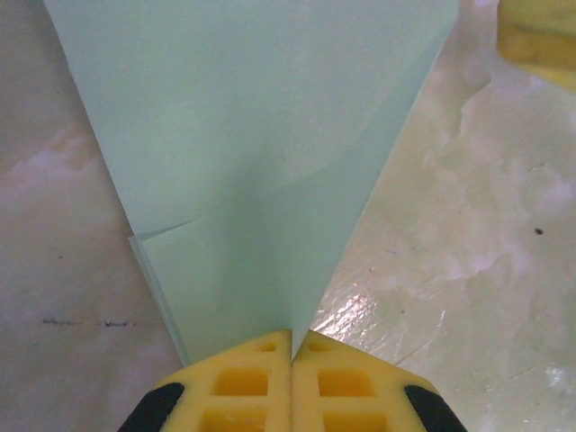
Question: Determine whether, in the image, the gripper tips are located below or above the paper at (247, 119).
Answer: below

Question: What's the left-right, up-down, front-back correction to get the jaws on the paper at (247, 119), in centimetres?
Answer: left: 1.3 centimetres, then up: 4.9 centimetres, then forward: 2.7 centimetres

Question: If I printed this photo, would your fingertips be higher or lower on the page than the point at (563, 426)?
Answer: higher

